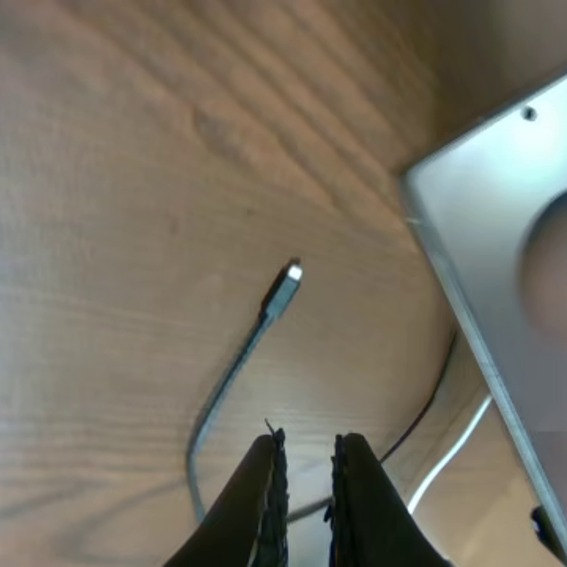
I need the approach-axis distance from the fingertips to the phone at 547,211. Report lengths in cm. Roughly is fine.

6 cm

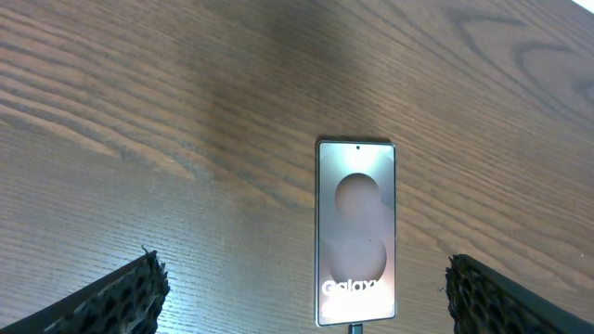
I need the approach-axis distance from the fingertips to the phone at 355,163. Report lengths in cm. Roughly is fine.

18 cm

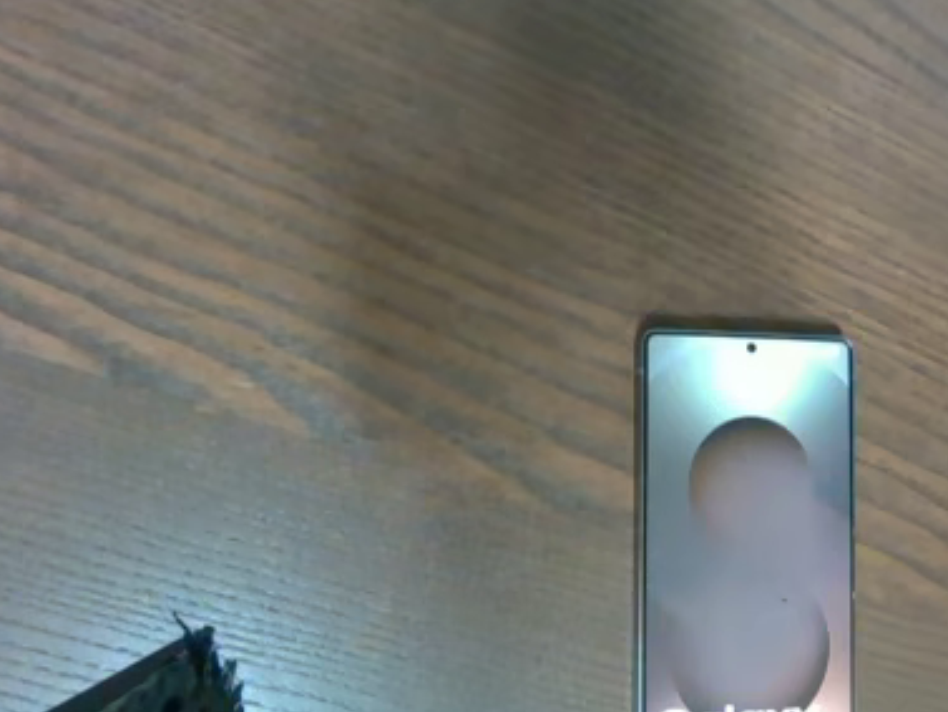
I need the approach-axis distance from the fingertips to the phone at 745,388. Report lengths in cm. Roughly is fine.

18 cm

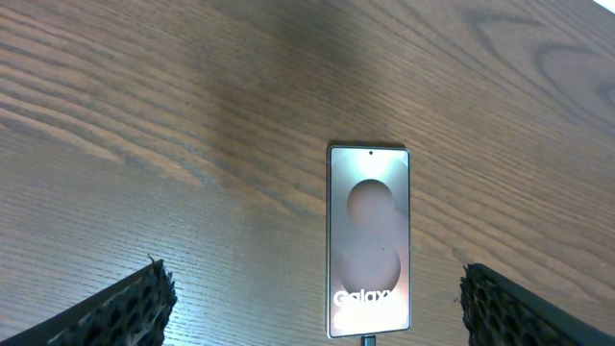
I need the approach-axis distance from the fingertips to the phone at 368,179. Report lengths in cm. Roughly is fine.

17 cm

